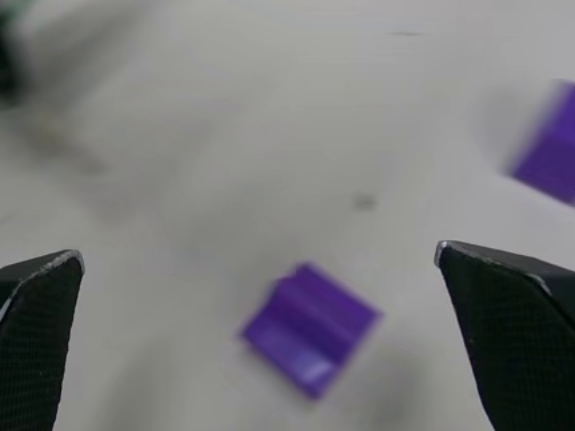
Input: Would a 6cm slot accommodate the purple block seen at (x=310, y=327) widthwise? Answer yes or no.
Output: yes
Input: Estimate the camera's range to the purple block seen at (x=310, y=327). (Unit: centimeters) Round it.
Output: 16cm
